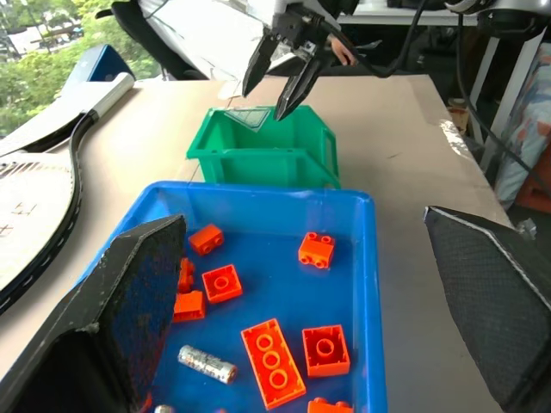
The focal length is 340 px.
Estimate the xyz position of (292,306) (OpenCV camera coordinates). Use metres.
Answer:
(0.014, 0.087, 0.297)

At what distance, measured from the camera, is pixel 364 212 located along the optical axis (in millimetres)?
302

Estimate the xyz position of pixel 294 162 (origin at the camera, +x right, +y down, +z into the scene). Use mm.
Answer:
(19, -47, 358)

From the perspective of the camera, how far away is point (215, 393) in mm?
249

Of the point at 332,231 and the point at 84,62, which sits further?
the point at 84,62

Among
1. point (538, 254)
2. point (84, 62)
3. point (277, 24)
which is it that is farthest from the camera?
point (84, 62)

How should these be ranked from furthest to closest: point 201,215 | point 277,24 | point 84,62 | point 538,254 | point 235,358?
point 84,62, point 201,215, point 277,24, point 235,358, point 538,254

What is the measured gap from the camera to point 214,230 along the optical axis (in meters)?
0.355

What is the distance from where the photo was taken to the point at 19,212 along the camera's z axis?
0.425 meters

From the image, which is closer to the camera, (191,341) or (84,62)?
(191,341)

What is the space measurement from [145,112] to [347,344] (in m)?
0.570

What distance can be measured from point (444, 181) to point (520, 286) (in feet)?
1.318

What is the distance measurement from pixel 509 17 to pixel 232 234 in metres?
0.340

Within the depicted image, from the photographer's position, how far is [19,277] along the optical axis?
329 mm

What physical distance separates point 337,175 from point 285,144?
0.104 metres

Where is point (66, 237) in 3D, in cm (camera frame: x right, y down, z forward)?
(-24.3, 3.6, 39.3)

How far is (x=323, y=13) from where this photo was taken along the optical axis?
0.303 m

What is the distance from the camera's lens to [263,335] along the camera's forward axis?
10.45 inches

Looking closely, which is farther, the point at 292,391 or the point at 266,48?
the point at 266,48

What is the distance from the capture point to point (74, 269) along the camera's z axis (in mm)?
358

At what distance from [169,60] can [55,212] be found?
2.467 ft

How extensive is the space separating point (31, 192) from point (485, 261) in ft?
1.776

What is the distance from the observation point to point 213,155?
0.361 meters
